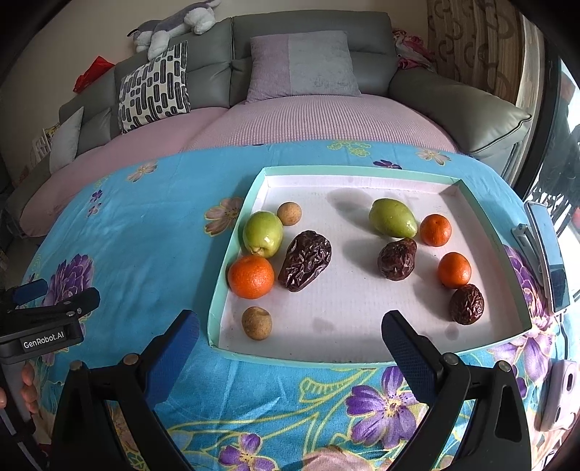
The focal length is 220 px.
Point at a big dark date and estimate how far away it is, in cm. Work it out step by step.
Position in the image: (305, 260)
Edges: (284, 286), (323, 236)
Size in the image = sqrt((323 - 284)^2 + (286 - 236)^2) = 63 px
Real size ≈ 5.4 cm
Depth = focal length * real size / size in the image = 220 * 5.4 / 63 = 18.9 cm
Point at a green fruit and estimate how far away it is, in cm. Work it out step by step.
Position in the image: (262, 234)
Edges: (243, 228), (282, 239)
Size in the image = sqrt((282 - 243)^2 + (239 - 228)^2) = 41 px
Real size ≈ 3.8 cm
Depth = focal length * real size / size in the image = 220 * 3.8 / 41 = 20.4 cm
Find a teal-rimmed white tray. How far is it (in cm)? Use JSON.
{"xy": [231, 250], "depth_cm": 20.1}
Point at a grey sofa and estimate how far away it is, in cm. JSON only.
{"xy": [453, 105], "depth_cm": 40.8}
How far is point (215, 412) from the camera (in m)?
0.129
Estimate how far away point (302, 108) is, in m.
0.524
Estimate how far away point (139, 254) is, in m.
0.241
